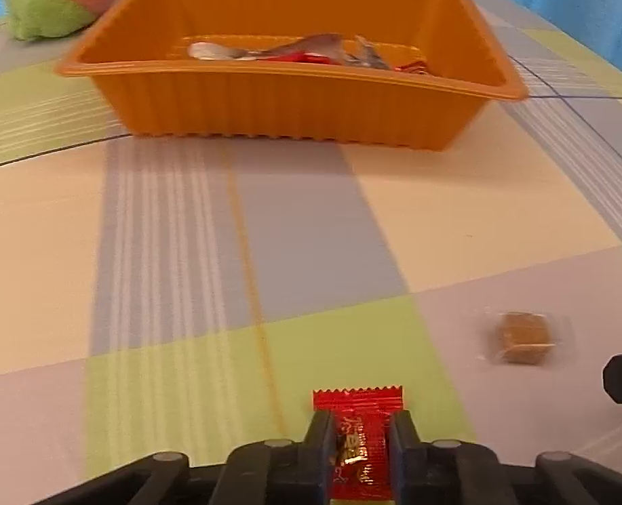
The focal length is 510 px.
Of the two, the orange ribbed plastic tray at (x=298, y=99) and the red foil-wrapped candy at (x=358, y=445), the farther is the orange ribbed plastic tray.
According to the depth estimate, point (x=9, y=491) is 15.5 centimeters from the camera.
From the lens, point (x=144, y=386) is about 19.3 centimeters away.
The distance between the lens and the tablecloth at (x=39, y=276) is 23.2 centimeters.
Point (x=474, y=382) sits 19.8 centimeters from the camera.
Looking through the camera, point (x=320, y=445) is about 11.0 centimeters away.
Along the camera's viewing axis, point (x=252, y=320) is 21.8 centimeters out.
